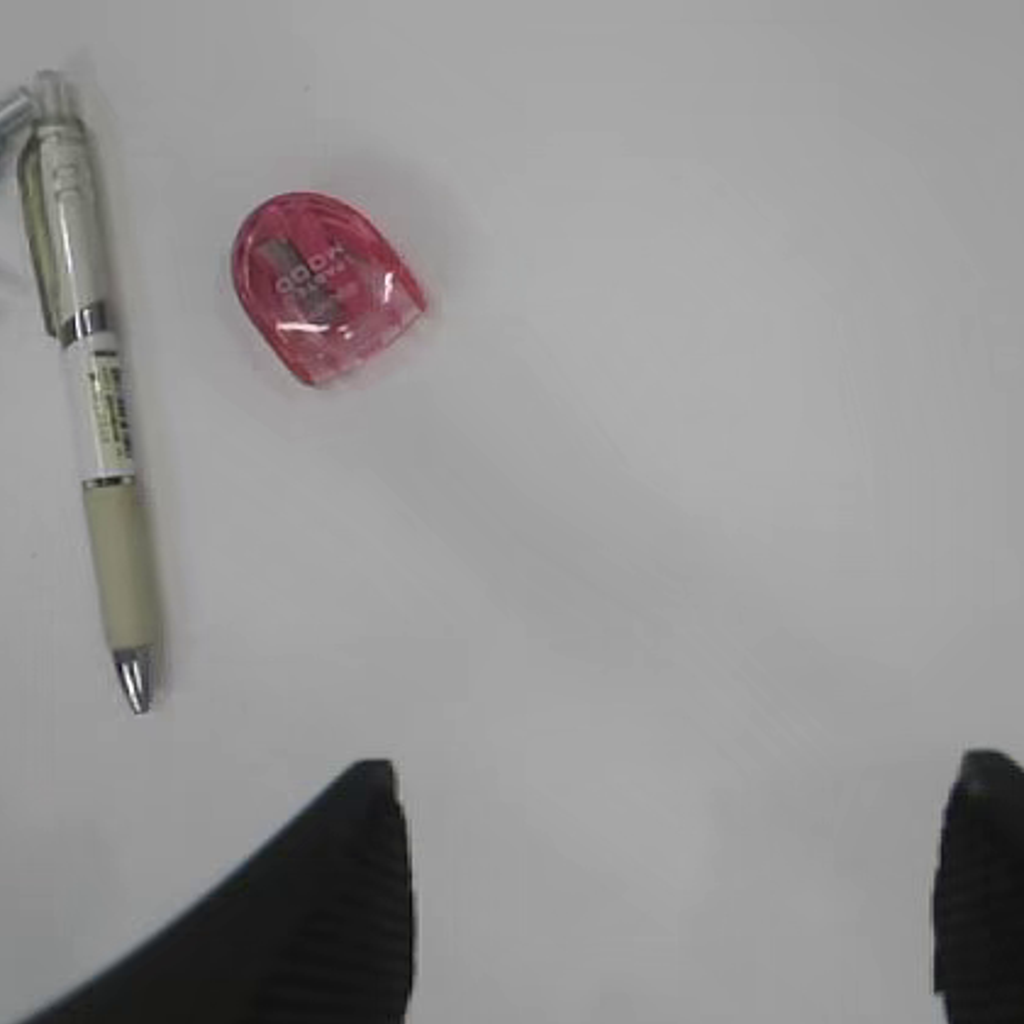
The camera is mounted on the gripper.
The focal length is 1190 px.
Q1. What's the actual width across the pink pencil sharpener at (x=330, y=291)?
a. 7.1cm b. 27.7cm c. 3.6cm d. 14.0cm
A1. c

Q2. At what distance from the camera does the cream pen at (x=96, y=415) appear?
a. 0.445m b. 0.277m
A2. b

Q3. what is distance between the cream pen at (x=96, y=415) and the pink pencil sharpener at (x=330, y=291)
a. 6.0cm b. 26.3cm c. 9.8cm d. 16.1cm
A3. a

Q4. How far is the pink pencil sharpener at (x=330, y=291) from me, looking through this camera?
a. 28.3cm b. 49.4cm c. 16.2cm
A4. a

